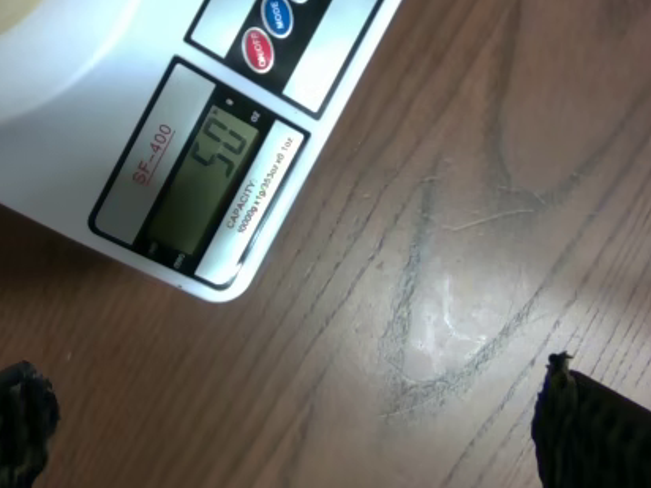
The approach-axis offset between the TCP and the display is 107 millimeters.
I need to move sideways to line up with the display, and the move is 27 millimeters to the left.
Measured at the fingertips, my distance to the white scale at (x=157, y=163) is 111 millimeters.
